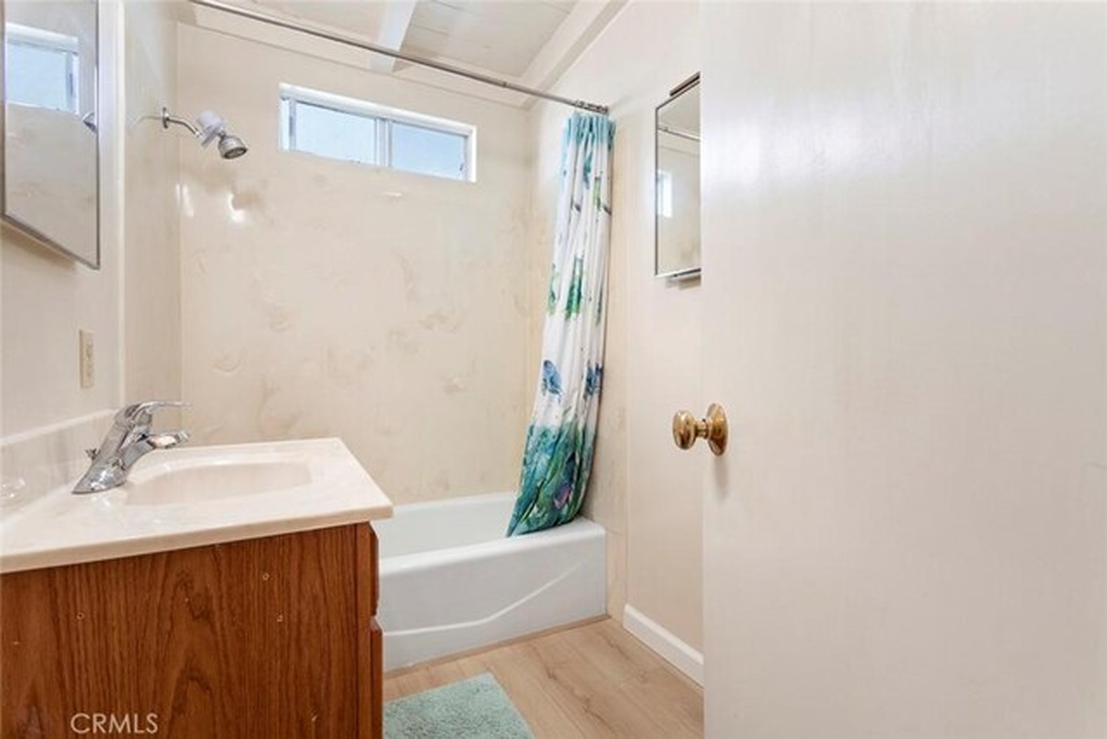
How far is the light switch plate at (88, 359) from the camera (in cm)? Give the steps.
Endpoints: (87, 331), (87, 388)
Physical size ≈ 12.6 cm
Apparent size = 388 - 331 = 57 px
Focal length ≈ 480 px
Distance from the camera = focal length * physical size / apparent size = 480 * 12.6 / 57 = 106.1 cm
